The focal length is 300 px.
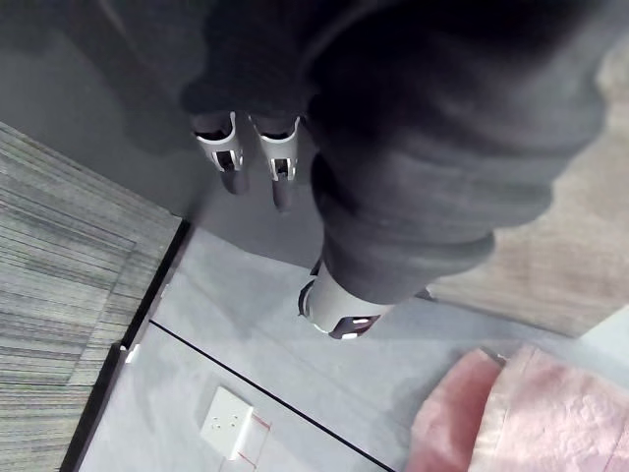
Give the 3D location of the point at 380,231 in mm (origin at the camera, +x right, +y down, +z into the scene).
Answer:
(13, -3, 67)

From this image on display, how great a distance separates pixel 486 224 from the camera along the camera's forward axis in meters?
0.060

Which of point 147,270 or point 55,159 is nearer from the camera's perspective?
point 55,159

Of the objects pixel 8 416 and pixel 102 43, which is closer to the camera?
pixel 102 43

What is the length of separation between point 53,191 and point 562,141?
0.730 m

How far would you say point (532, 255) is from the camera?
190 millimetres

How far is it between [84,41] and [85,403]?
0.836 metres

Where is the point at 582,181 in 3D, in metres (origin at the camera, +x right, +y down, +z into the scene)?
(0.107, -0.027, 0.122)

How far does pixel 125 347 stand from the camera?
683mm

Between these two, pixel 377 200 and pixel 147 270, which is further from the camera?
pixel 147 270

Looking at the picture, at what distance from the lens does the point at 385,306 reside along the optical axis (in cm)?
12.9

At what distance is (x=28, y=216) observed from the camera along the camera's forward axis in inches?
20.44

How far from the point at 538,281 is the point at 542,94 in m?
0.232

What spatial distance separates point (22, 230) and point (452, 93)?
72.5cm

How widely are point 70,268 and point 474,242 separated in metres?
0.765

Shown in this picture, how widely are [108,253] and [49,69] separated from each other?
1.961 feet

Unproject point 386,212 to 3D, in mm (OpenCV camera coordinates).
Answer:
(14, -7, 62)

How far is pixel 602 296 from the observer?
0.701 ft

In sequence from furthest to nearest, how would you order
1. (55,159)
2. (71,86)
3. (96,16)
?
1. (55,159)
2. (71,86)
3. (96,16)

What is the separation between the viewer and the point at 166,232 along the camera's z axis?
752 millimetres

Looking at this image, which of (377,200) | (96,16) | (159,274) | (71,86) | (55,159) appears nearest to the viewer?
(377,200)

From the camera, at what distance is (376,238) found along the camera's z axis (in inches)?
2.69

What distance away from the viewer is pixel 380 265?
0.076 metres
